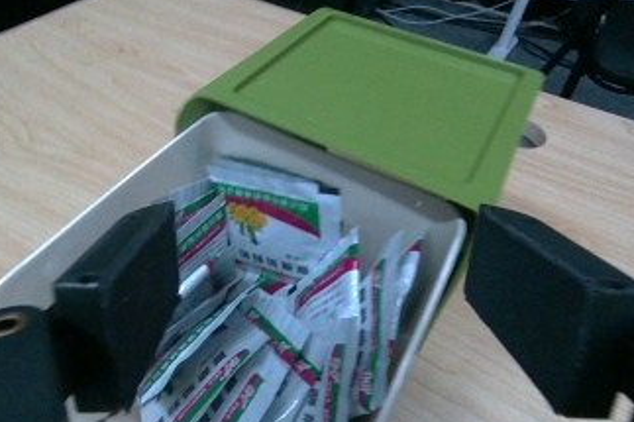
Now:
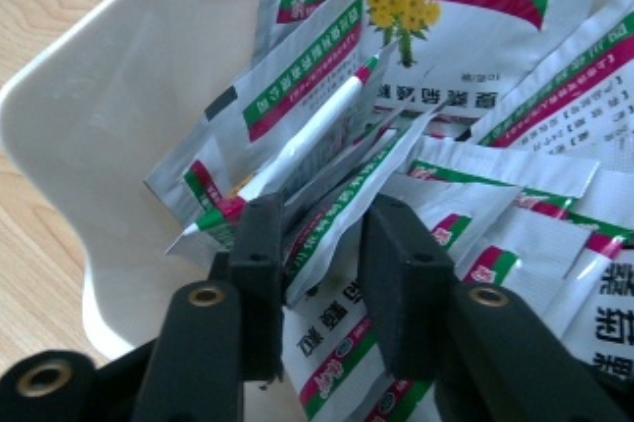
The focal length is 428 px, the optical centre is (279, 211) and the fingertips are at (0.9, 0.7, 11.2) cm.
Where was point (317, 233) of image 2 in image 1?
[169, 360]
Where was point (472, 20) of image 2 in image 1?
[285, 229]
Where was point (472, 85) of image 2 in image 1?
[292, 261]
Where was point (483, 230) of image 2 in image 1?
[252, 362]
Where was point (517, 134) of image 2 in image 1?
[308, 297]
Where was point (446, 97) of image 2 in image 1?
[280, 264]
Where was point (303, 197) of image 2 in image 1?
[178, 327]
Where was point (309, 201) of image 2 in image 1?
[182, 330]
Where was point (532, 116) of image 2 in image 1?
[314, 289]
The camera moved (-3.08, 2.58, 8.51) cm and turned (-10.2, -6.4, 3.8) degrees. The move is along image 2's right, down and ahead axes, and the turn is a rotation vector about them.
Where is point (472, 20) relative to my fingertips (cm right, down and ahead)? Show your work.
Match in image 1: (285, 229)
Lens distortion: small
Without the rotation = (285, 229) rotated by (10.2, 6.4, -3.8) degrees = (332, 150)
Disparity in x = 332 − 472 = -140 px
Pixels from centre = 332 − 279 = 53 px
Depth = (focal length × move right − pixels from centre × move ahead) / disparity = (428 × (-3.08) − 53 × 8.51) / (-140) = (-1318.24 − 451.03) / (-140) = -1769.27 / (-140) = 12.6 cm
Right of the camera = (x − centre x) × depth / focal length = (472 − 279) × 12.6 / 428 = 5.7 cm
Down from the camera = (y − centre y) × depth / focal length = (20 − 211) × 12.6 / 428 = -5.6 cm
From the fingertips = (right, down, depth) − fingertips = (5.7, -5.6, 12.6) − (0.9, 0.7, 11.2) = (4.8, -6.3, 1.4) cm
Is that point where the fingertips would close? no
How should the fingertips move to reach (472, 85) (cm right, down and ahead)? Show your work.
Match in image 1: (292, 261)
Lens distortion: small
Without the rotation = (292, 261) rotated by (10.2, 6.4, -3.8) degrees = (341, 182)
Disparity in x = 341 − 472 = -131 px
Pixels from centre = 341 − 279 = 62 px
Depth = (focal length × move right − pixels from centre × move ahead) / disparity = (428 × (-3.08) − 62 × 8.51) / (-131) = (-1318.24 − 527.62) / (-131) = -1845.86 / (-131) = 14.1 cm
Right of the camera = (x − centre x) × depth / focal length = (472 − 279) × 14.1 / 428 = 6.4 cm
Down from the camera = (y − centre y) × depth / focal length = (85 − 211) × 14.1 / 428 = -4.2 cm
From the fingertips = (right, down, depth) − fingertips = (6.4, -4.2, 14.1) − (0.9, 0.7, 11.2) = (5.5, -4.9, 2.9) cm
Is that point where the fingertips would close? no
